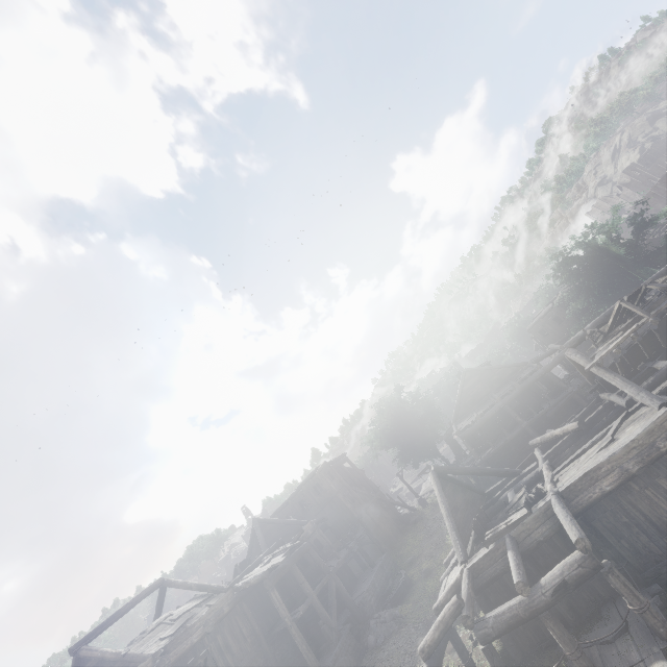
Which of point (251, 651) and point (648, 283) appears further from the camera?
point (251, 651)

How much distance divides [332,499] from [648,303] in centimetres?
2784

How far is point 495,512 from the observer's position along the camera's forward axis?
54.8 ft

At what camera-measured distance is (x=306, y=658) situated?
1670 cm

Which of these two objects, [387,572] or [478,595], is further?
[387,572]

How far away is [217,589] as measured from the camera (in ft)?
62.5

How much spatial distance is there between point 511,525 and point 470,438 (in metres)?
18.8

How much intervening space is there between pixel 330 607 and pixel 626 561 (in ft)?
52.6

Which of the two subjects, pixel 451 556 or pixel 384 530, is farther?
pixel 384 530

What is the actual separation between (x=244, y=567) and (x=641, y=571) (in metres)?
25.6

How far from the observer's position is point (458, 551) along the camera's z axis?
1377 cm

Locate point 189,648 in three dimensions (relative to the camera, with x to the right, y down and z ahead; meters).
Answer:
(-6.71, 14.66, 15.51)

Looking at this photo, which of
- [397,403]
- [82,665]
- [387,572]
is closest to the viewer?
[82,665]

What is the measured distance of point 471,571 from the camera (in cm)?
1275

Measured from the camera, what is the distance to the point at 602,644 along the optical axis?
973cm

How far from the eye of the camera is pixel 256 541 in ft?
95.4

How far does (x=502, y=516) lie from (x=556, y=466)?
17.7 feet

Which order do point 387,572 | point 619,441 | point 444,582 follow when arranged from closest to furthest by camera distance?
point 619,441 → point 444,582 → point 387,572

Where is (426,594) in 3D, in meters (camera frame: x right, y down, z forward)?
(5.53, 15.47, 19.77)

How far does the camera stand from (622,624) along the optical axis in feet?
29.5

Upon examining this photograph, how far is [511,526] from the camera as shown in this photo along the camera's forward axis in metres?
12.4

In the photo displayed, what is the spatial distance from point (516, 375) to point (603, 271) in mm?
12223

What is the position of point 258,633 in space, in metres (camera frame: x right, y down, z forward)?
(-4.04, 16.23, 18.06)
